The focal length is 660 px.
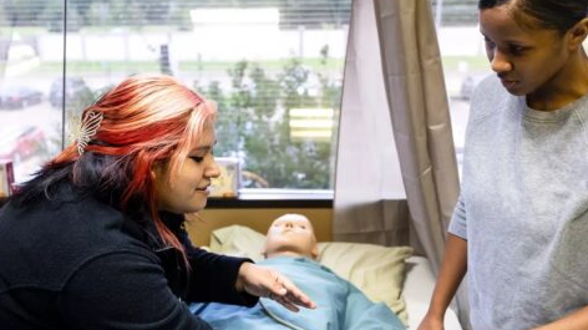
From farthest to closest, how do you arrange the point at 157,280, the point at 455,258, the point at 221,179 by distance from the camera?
the point at 221,179, the point at 455,258, the point at 157,280

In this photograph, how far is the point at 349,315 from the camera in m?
1.75

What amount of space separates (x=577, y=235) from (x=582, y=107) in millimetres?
214

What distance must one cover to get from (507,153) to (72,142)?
0.79m

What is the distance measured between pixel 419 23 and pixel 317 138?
771 millimetres

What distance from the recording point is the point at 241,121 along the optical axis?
8.47 ft

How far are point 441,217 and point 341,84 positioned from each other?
0.64 m

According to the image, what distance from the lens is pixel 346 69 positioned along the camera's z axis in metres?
2.28

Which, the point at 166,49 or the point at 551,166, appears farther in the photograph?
the point at 166,49

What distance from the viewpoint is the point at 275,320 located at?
1.49 meters

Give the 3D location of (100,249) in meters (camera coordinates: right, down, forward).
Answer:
(-0.29, 0.13, 1.00)

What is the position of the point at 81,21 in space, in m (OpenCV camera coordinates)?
(-0.82, -0.55, 2.52)

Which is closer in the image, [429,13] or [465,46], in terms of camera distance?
[429,13]

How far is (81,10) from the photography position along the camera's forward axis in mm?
2517

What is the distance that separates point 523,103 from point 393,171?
1.14 metres

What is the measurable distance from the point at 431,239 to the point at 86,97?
1404mm

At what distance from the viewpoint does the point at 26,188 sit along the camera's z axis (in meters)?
1.11

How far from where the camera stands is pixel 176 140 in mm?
1153

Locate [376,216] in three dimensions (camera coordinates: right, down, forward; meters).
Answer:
(0.29, 0.18, 2.38)

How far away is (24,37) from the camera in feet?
8.27

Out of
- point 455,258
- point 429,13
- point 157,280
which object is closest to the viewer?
point 157,280

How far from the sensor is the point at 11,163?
239 cm

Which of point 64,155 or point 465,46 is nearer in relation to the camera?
point 64,155
